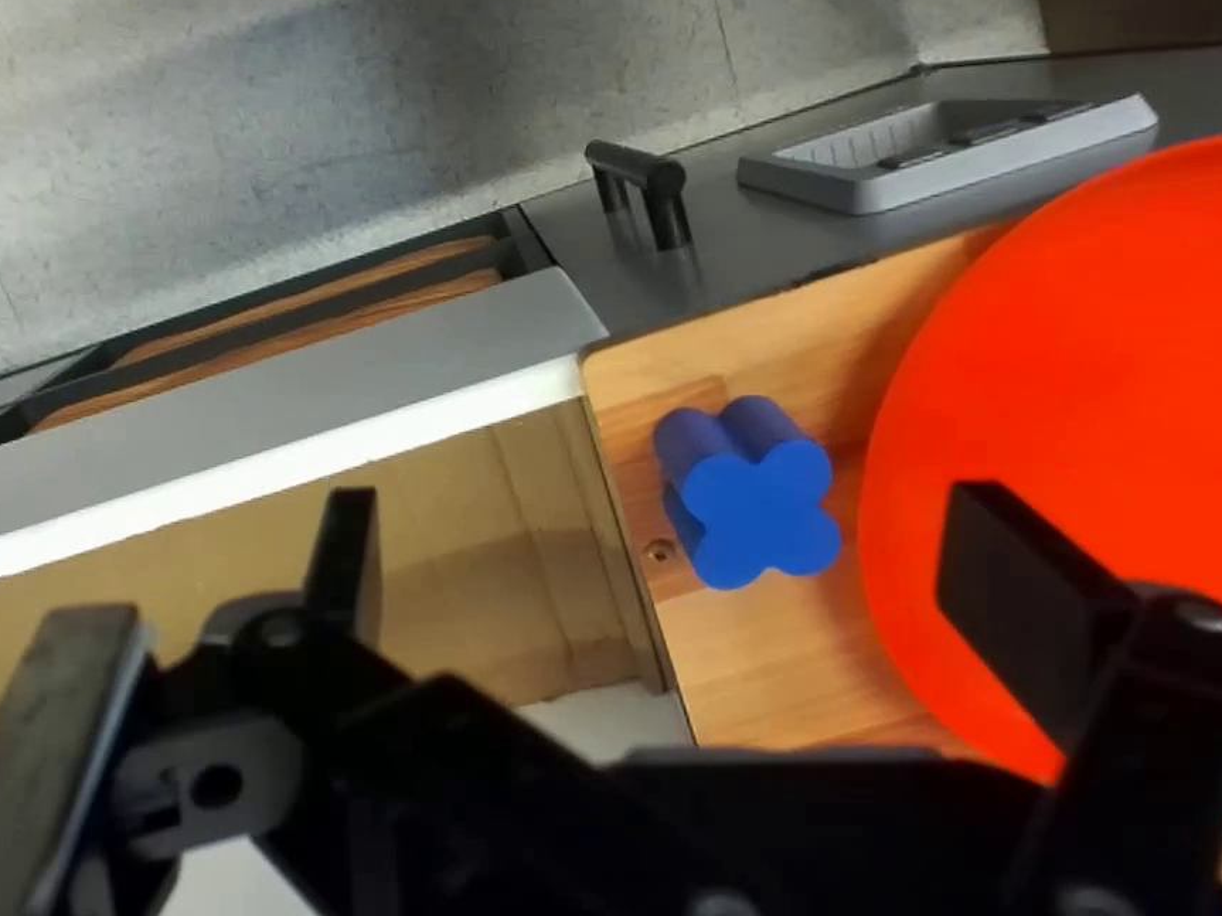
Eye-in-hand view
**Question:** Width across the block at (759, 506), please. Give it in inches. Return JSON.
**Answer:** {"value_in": 1.8}

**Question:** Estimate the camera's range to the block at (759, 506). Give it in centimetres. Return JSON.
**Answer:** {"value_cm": 26.2}

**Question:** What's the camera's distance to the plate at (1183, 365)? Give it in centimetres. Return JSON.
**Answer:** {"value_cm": 29.7}

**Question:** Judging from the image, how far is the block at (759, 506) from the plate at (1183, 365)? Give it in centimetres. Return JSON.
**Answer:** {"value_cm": 14.0}

